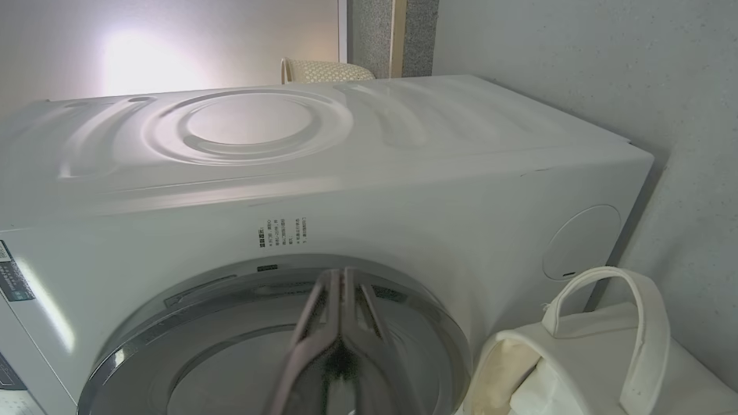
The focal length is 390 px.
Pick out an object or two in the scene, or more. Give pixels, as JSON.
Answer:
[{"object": "door", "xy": [142, 384]}]

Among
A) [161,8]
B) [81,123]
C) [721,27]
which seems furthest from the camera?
[161,8]

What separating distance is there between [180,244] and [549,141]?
0.44 m

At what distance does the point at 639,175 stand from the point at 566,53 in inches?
9.69

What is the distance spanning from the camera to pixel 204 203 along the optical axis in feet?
1.11

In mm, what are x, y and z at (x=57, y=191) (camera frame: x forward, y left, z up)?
(354, 306, 17)

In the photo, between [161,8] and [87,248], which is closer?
[87,248]

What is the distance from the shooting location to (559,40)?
0.62m

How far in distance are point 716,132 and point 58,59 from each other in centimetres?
140.1

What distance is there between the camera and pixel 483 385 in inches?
22.20

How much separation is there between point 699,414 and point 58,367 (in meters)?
0.66

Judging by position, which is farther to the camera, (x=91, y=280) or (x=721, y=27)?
(x=721, y=27)

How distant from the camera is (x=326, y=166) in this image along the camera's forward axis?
1.288 ft

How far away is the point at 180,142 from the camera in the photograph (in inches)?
16.90

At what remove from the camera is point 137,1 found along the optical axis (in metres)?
1.01

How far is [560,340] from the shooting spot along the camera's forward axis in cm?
41.8

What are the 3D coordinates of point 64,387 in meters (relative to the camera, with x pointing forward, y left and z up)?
(0.403, 0.351, -0.207)

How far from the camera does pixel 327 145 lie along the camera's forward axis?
0.44 meters
